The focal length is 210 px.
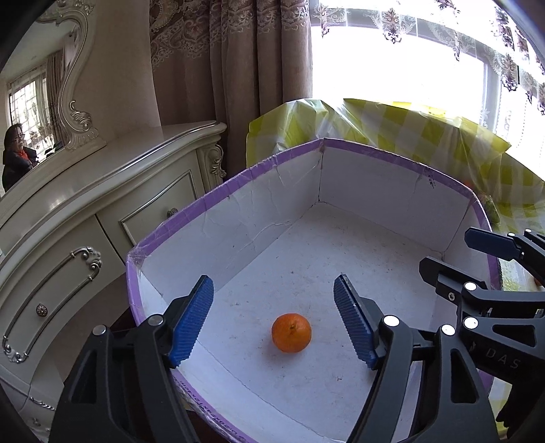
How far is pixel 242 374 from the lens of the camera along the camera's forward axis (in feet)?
0.536

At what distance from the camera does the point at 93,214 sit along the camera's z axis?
10.54 inches

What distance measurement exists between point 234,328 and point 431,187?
310 millimetres

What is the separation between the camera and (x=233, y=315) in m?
0.215

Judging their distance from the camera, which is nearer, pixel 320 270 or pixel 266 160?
pixel 266 160

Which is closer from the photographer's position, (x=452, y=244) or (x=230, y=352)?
(x=230, y=352)

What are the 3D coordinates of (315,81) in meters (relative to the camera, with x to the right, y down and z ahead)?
(0.121, -0.420, 0.497)

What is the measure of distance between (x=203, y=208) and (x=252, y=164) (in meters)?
0.145

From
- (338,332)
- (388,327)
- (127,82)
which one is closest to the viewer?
(388,327)

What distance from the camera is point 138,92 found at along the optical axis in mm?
559

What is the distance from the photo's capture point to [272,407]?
13.7 cm

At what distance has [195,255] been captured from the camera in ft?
0.631

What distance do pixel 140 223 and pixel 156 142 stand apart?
173mm

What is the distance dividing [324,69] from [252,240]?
56.3 cm

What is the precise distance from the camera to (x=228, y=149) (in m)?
0.526

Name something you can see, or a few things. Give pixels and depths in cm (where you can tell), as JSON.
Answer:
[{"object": "orange mandarin", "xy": [291, 332], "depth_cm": 16.7}, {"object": "cream dresser", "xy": [85, 204]}]

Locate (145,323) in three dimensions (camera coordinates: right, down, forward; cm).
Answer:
(-5.2, 3.9, 6.6)

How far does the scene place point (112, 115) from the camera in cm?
50.9
